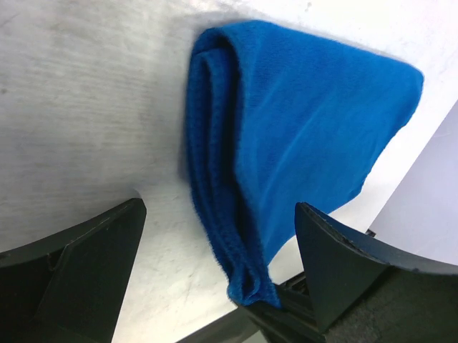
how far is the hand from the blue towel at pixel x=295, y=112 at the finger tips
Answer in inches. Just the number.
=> 3.1
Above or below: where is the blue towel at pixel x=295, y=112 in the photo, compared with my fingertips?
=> above
